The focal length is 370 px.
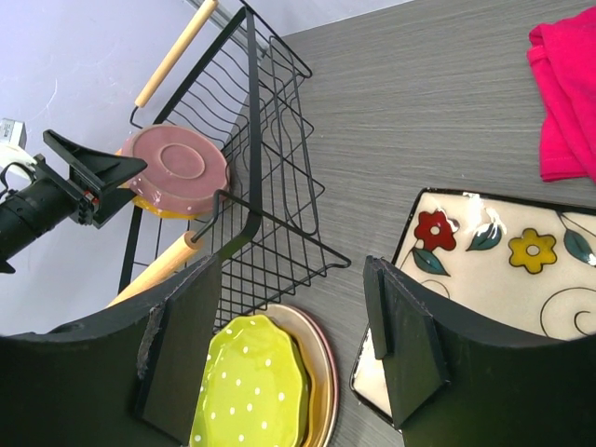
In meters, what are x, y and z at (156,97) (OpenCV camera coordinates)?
(-0.285, -0.251, 0.724)

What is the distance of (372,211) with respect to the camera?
45.0cm

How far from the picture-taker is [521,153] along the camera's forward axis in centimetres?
35.3

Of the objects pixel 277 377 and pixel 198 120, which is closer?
pixel 277 377

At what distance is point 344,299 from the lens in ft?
1.424

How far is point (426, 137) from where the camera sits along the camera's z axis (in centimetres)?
43.4

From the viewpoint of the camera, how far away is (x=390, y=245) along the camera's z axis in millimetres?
417

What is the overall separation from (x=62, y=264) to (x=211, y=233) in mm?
292

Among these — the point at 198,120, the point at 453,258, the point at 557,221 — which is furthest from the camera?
the point at 198,120

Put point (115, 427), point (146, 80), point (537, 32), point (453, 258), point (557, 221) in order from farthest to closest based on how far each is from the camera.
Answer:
point (146, 80) → point (537, 32) → point (453, 258) → point (557, 221) → point (115, 427)

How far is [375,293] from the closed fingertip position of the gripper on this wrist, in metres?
0.035

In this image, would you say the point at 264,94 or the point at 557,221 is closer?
the point at 557,221

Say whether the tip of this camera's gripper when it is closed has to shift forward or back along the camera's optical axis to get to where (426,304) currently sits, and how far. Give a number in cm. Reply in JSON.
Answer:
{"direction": "back", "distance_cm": 5.5}

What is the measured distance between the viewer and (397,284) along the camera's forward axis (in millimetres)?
114

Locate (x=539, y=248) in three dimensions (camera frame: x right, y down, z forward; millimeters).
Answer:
(184, 19, 277)

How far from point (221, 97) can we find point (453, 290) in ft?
2.114

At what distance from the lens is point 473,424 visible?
2.60 inches

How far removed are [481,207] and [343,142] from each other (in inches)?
10.07

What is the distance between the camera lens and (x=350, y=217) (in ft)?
1.543

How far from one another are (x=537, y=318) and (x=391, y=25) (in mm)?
461

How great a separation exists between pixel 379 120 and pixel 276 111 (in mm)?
222

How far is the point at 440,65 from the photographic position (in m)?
0.455

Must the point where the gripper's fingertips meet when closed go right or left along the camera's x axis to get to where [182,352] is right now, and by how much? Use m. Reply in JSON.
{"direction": "left", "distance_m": 0.031}

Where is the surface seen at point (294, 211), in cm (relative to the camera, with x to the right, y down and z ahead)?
(-0.7, -1.7, 54.3)

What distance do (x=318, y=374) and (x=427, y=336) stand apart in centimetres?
33.9

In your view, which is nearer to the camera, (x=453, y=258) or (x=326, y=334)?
(x=453, y=258)

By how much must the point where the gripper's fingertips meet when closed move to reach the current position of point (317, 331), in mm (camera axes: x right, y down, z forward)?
(23, 109, 275)
